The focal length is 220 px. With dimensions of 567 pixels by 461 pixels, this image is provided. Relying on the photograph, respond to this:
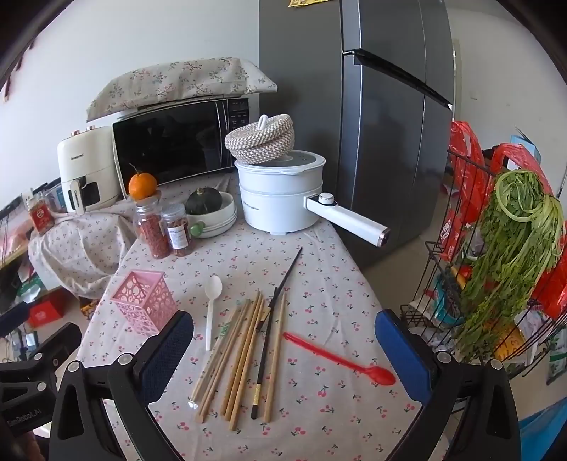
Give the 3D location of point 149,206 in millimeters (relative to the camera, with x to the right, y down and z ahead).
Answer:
(-299, -95, 407)

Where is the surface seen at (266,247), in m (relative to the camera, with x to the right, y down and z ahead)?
(-0.044, -0.004, 0.524)

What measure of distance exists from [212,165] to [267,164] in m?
0.282

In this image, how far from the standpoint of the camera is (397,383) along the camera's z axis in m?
0.236

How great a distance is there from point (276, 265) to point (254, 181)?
0.654 ft

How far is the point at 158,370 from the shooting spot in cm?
6.6

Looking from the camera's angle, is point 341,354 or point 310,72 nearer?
point 341,354

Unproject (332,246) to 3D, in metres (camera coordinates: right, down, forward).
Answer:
(0.116, -0.007, 0.523)

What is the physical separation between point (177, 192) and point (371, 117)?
2.132 feet

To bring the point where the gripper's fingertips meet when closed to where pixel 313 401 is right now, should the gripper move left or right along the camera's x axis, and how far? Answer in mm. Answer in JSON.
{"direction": "right", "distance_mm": 35}

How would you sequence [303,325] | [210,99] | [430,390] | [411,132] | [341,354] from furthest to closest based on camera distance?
[411,132] → [210,99] → [303,325] → [341,354] → [430,390]

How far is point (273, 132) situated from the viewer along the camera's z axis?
0.418m

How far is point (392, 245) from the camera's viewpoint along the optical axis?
93.1 centimetres

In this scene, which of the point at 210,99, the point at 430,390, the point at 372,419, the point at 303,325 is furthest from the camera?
the point at 210,99

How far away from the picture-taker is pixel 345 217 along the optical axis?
0.435 meters

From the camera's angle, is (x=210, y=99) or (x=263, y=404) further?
(x=210, y=99)

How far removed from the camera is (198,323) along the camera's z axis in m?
0.343

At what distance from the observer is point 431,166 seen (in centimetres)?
82.0

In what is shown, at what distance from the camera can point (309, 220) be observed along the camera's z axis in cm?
55.8

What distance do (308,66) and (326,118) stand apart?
21.4 cm

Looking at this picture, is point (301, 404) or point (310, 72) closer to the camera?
point (301, 404)

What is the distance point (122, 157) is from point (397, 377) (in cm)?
82.1

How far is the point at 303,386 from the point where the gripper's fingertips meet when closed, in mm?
196

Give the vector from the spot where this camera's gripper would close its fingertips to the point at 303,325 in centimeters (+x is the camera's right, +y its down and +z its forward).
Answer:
(2.9, 8.7, 21.5)

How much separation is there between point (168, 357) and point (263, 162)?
0.468m

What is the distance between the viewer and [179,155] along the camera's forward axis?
1.907 feet

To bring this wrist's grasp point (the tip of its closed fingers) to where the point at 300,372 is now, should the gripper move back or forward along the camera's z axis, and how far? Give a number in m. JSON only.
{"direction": "forward", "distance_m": 0.144}
